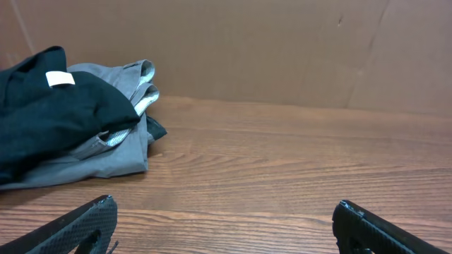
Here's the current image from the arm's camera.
Question: If a pan meant to centre the small white label at pixel <58, 77> went the right way but far too far, which edge of the view would the small white label at pixel <58, 77> drift toward, left or right? Format: JSON
Answer: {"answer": "right"}

Question: If horizontal pixel positions are counted from the image's left edge, is the small white label at pixel <58, 77>'s value smaller or larger than the gripper's? Format: JSON
Answer: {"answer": "smaller"}

